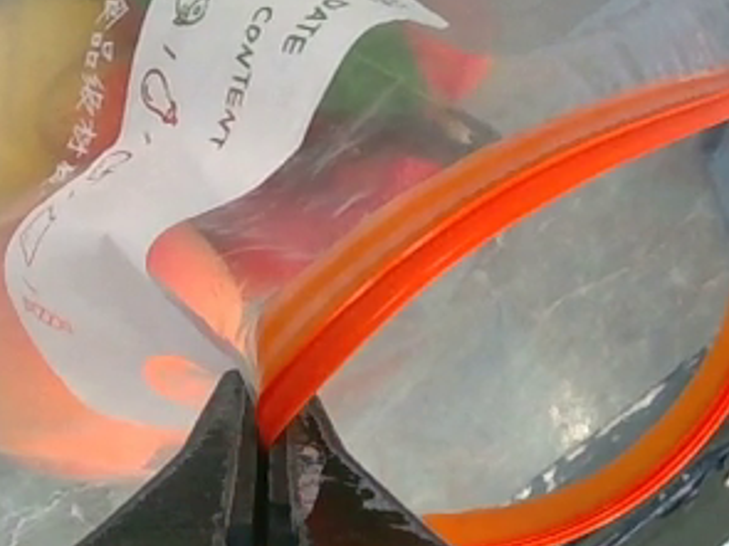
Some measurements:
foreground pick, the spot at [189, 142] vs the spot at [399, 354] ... spot at [189, 142]
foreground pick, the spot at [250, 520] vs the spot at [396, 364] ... spot at [250, 520]
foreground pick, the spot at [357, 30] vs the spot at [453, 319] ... spot at [357, 30]
